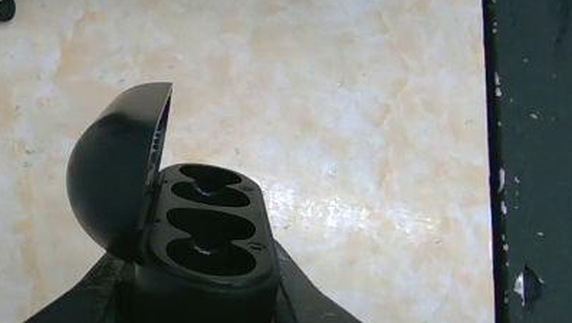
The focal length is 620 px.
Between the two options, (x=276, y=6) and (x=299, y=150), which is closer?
(x=299, y=150)

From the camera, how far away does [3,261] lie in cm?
29.9

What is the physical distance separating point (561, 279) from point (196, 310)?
329 mm

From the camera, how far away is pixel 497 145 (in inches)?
15.61

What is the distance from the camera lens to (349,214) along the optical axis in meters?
0.36

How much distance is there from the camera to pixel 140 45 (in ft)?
1.20

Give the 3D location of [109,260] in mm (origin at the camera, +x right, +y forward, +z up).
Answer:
(-35, 119, -20)

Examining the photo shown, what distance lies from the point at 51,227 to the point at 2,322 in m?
0.05

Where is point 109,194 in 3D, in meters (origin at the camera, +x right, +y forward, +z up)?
(-0.027, 0.091, -0.005)

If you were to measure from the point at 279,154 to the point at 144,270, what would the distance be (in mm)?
267

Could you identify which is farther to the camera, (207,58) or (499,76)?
(499,76)

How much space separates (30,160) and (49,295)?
75 mm

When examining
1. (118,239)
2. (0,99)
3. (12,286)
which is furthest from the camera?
(0,99)

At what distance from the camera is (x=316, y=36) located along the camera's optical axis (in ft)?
1.30

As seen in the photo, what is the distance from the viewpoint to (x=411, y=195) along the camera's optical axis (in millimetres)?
369

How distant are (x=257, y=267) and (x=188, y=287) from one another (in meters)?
0.01

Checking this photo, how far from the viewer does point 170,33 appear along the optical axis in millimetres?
372

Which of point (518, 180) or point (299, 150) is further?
point (518, 180)

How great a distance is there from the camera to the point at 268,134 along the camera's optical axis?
363 mm

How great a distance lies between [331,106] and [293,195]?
63 mm

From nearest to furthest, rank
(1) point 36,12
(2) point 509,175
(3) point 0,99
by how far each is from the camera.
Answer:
1. (3) point 0,99
2. (1) point 36,12
3. (2) point 509,175

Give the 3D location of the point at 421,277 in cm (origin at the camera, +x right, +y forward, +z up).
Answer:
(7.2, 35.2, -6.4)

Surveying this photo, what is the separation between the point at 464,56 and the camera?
41.6 centimetres
